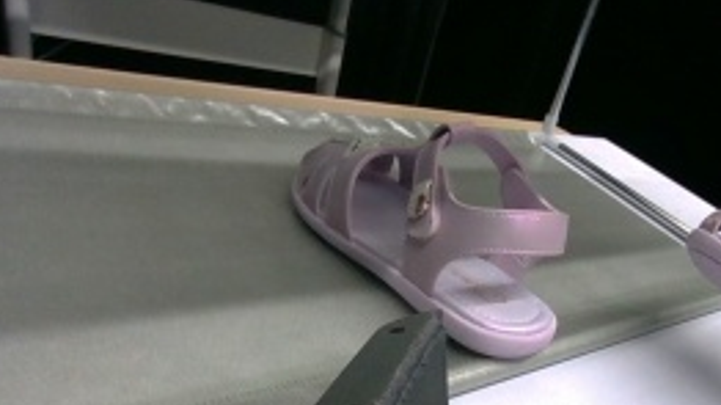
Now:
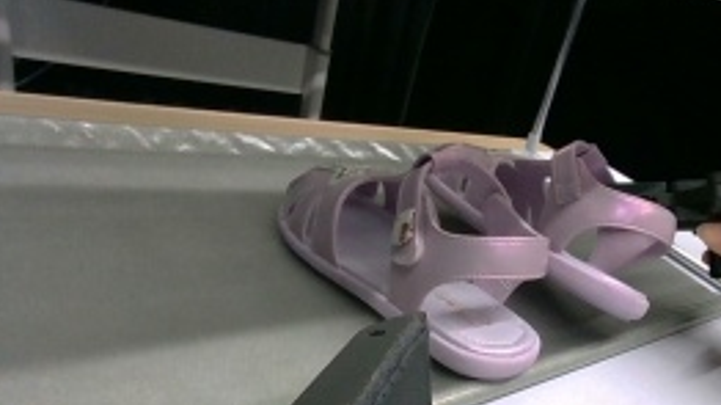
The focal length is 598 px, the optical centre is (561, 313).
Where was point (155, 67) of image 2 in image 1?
[171, 46]
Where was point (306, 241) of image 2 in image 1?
[320, 213]
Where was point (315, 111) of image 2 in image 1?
[330, 91]
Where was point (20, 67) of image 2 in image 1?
[39, 43]
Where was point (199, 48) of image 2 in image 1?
[215, 27]
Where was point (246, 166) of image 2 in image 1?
[260, 138]
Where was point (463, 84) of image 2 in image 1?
[479, 68]
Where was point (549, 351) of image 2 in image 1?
[566, 329]
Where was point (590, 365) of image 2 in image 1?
[610, 345]
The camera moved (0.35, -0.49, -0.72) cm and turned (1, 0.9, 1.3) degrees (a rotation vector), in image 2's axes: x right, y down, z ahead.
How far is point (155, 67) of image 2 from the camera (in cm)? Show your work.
In image 1: (171, 46)
Lens distortion: small
Corrected for the turn = (171, 46) rotated by (-1, -0.9, -1.3) degrees = (155, 65)
Disparity in y = 65 - 67 = -2 px, too small to triangulate
Depth by eye ~ 157.9 cm
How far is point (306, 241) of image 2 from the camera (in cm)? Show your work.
In image 1: (320, 213)
Lens distortion: small
Corrected for the turn = (320, 213) rotated by (-1, -0.9, -1.3) degrees = (308, 229)
Disparity in y = 229 - 241 = -12 px
Pixels from centre = 229 - 313 = -84 px
Depth = (focal length * move down - pixels from centre * move ahead) / disparity = (598 * (-0.49) - (-84) * (-0.72)) / (-12) = (-293.02 - 60.48) / (-12) = -353.5 / (-12) = 29.5 cm
